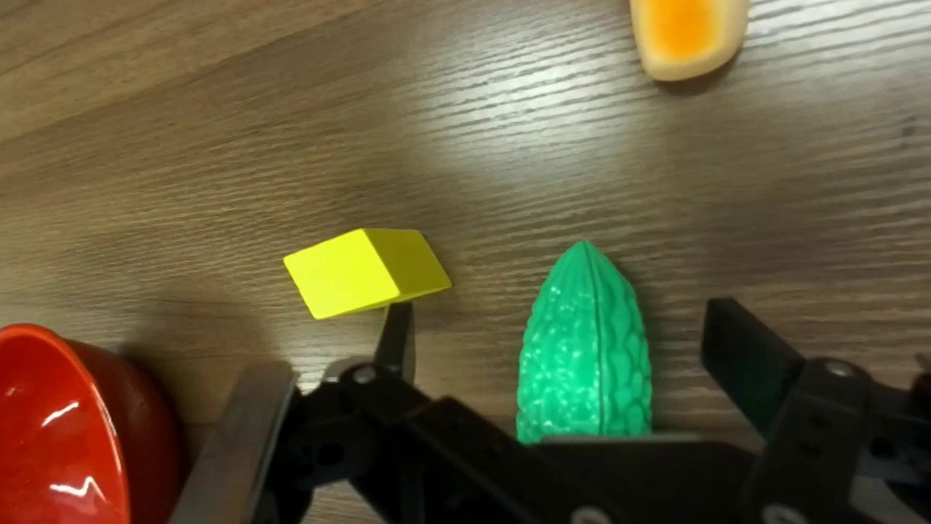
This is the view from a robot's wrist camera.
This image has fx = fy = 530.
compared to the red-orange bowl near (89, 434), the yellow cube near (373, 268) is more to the right in this shot.
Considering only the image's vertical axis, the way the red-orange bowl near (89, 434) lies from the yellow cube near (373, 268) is down.
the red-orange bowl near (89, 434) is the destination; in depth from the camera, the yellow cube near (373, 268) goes farther
